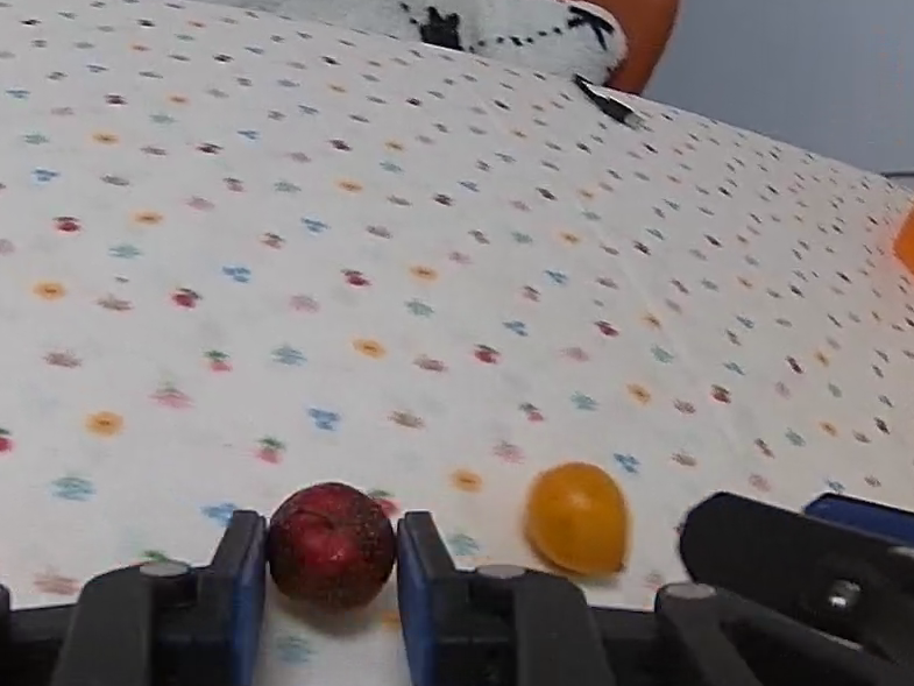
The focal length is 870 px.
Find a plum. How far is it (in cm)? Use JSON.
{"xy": [331, 543], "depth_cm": 15.2}
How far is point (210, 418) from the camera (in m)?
0.208
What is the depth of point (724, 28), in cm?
146.5
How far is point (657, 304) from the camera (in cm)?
31.1
